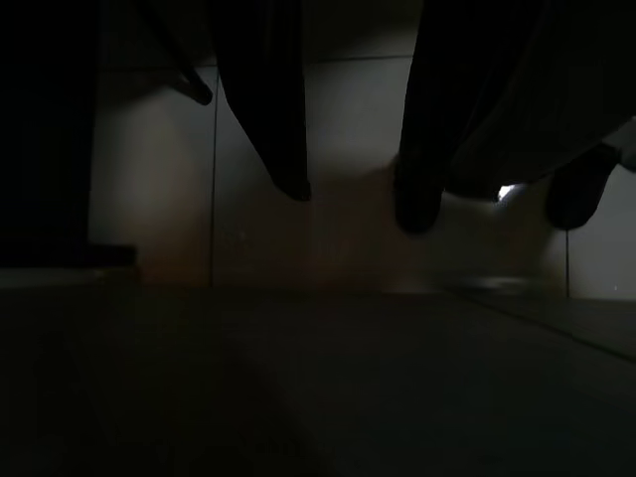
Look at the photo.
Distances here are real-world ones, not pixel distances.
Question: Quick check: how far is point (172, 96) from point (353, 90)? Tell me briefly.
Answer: Estimated: 12.5 inches.

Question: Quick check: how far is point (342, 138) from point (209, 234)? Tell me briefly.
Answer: Estimated: 10.8 inches.

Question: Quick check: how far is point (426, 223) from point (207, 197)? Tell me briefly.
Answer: Estimated: 14.4 inches.

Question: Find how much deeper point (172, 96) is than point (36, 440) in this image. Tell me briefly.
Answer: Roughly 23.1 inches.

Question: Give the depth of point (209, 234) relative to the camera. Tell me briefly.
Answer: I'd estimate 26.2 inches.

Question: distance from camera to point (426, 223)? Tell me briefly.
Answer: Point (426, 223) sits about 24.1 inches away.

